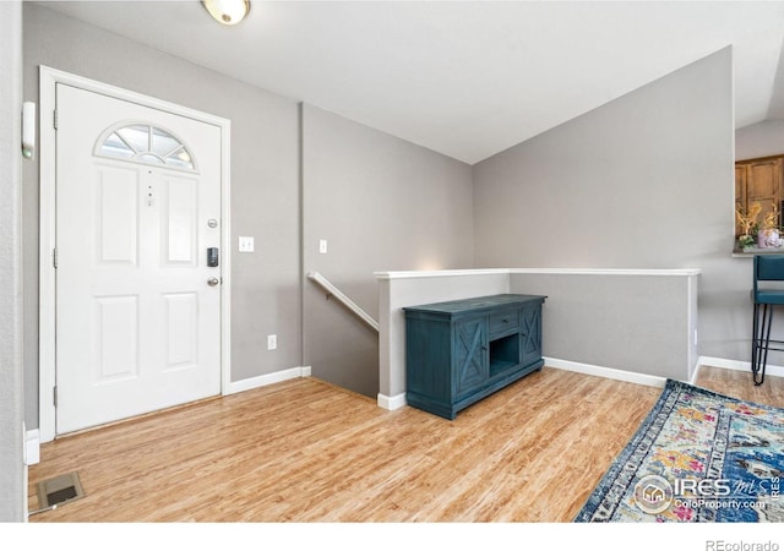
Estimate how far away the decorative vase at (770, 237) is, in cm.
317.8
